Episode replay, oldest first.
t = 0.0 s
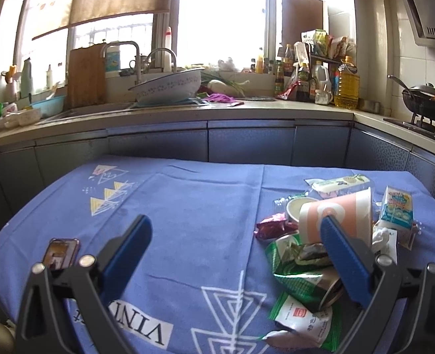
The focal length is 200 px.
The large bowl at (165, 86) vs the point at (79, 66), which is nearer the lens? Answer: large bowl at (165, 86)
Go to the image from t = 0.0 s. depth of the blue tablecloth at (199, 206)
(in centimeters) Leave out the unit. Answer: 39.1
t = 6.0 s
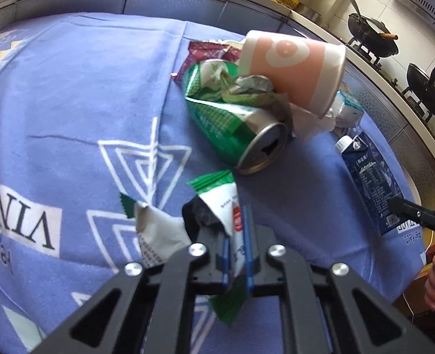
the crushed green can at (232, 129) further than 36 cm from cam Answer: No.
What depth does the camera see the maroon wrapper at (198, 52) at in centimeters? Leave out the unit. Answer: 16.6
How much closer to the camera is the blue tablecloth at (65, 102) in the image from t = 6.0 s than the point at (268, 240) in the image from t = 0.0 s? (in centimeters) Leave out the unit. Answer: 15.1
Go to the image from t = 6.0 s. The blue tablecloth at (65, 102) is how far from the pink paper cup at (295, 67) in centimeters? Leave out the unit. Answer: 21.5
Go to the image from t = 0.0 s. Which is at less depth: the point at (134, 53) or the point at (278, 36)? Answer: point at (134, 53)
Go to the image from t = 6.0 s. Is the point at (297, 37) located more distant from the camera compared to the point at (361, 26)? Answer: No.
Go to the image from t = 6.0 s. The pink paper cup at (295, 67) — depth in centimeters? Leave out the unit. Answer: 13.3
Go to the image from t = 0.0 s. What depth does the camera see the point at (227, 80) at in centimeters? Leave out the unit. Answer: 111.0
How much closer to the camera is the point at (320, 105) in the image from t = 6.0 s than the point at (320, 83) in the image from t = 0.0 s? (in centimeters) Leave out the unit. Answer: 90.5
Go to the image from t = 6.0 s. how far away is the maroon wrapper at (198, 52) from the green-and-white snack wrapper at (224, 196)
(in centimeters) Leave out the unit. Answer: 13.8
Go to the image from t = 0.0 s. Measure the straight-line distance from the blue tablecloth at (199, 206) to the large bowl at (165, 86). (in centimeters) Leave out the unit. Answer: 53.1
